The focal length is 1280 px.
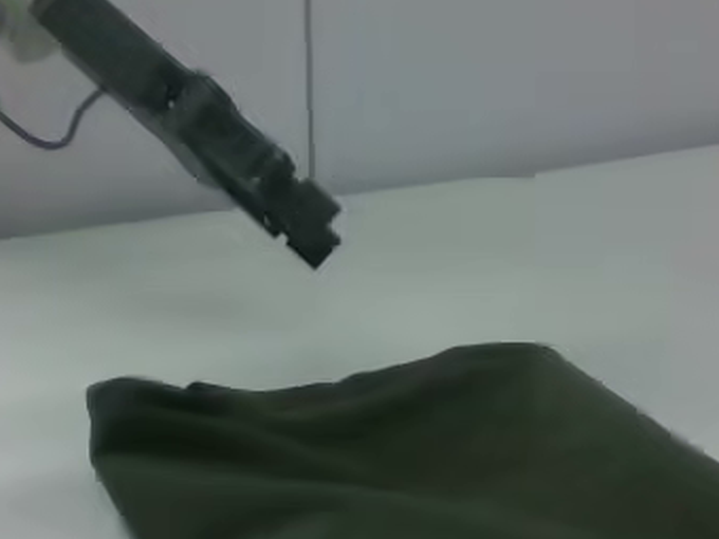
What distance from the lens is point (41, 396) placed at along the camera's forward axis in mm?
622

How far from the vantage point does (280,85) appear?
3.003 feet

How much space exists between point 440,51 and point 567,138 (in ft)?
0.44

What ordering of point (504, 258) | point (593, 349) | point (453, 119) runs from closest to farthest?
point (593, 349), point (504, 258), point (453, 119)

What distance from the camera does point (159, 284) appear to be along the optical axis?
77.3cm

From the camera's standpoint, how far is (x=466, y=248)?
82.4cm

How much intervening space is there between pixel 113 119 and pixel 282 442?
40.6cm

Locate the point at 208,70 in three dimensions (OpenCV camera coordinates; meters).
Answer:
(-0.105, -0.138, 0.894)

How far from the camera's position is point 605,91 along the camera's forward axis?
101.9cm

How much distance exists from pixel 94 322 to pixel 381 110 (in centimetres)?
32.3

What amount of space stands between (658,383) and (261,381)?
0.627ft

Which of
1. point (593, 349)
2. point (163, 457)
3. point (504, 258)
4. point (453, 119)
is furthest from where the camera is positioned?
point (453, 119)

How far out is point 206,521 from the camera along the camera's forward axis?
19.25 inches

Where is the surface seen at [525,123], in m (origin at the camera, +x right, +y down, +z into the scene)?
(0.126, -0.111, 1.000)

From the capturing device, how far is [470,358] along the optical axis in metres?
0.62

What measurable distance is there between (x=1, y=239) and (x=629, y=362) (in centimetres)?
45.5

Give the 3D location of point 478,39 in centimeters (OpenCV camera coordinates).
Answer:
(8.7, -16.8, 96.2)

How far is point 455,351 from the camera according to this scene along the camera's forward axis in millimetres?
640

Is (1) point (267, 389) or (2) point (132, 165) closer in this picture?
(1) point (267, 389)

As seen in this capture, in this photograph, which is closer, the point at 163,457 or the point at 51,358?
the point at 163,457

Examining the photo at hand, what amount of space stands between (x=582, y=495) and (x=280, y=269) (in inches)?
12.81

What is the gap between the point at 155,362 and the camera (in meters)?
0.66

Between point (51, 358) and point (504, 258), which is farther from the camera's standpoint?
point (504, 258)
